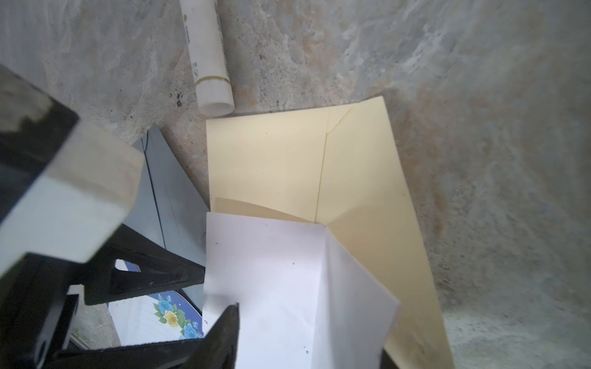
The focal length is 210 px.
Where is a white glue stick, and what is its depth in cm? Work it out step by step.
Pixel: (200, 16)
Edge pixels: (190, 59), (224, 53)
Size in pixels = sqrt((224 - 190)**2 + (59 - 53)**2) = 35 px
True size ~ 2.3 cm
Distance from the camera = focal length * true size / size in pixels = 210 * 2.3 / 35 = 13.8 cm
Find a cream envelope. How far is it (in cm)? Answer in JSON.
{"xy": [306, 165], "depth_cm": 13.7}
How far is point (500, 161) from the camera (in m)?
0.096
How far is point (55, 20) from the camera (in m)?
0.273
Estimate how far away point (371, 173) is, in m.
0.120
